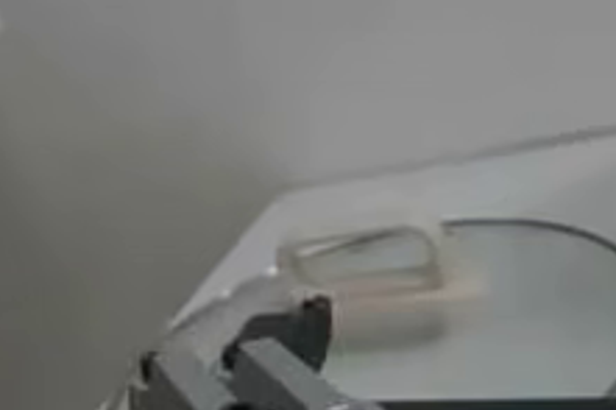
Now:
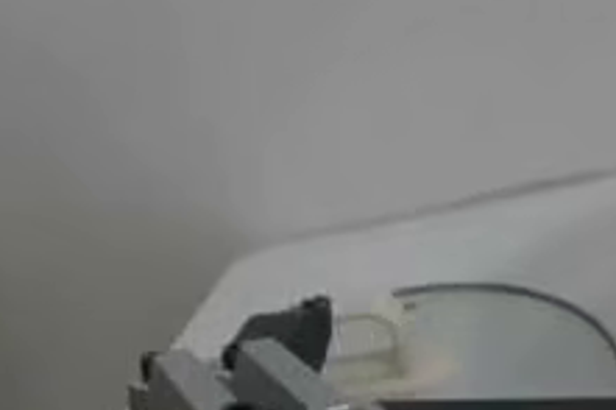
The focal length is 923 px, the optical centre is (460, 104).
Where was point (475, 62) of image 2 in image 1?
[516, 11]
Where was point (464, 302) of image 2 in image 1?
[497, 236]
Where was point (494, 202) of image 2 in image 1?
[530, 149]
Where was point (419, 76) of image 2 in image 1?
[460, 23]
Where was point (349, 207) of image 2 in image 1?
[388, 150]
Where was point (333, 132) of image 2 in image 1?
[374, 75]
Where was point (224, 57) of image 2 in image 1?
out of view
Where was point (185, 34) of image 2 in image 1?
out of view
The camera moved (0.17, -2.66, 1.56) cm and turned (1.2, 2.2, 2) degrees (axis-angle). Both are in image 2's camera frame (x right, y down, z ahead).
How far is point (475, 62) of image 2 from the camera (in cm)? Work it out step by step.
In image 1: (516, 11)
Lens distortion: small
Without the rotation = (516, 11) rotated by (-1.2, -2.2, -2) degrees = (477, 29)
Disparity in y = 29 - 62 = -33 px
Pixels from centre = 29 - 104 = -75 px
Depth = (focal length * move down - pixels from centre * move ahead) / disparity = (923 * (-2.66) - (-75) * 1.56) / (-33) = (-2455.18 - (-117)) / (-33) = -2338.18 / (-33) = 70.9 cm
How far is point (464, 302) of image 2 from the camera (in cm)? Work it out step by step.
In image 1: (497, 236)
Lens distortion: small
Without the rotation = (497, 236) rotated by (-1.2, -2.2, -2) degrees = (467, 255)
Disparity in y = 255 - 302 = -47 px
Pixels from centre = 255 - 104 = 151 px
Depth = (focal length * move down - pixels from centre * move ahead) / disparity = (923 * (-2.66) - 151 * 1.56) / (-47) = (-2455.18 - 235.56) / (-47) = -2690.74 / (-47) = 57.2 cm
